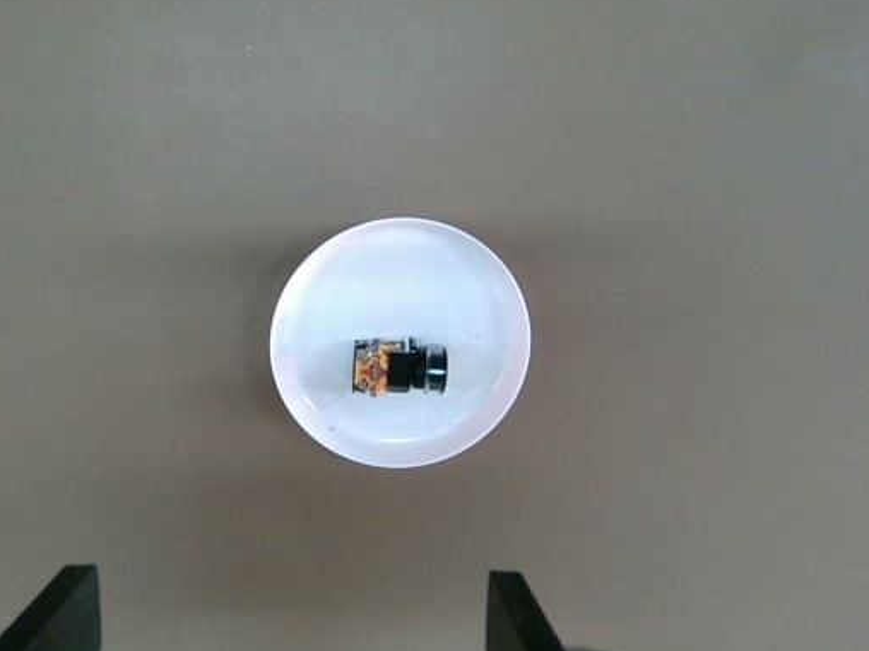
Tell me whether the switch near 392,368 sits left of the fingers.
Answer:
no
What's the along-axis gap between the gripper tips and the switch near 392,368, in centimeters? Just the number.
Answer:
30.3
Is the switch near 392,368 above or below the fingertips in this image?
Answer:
above
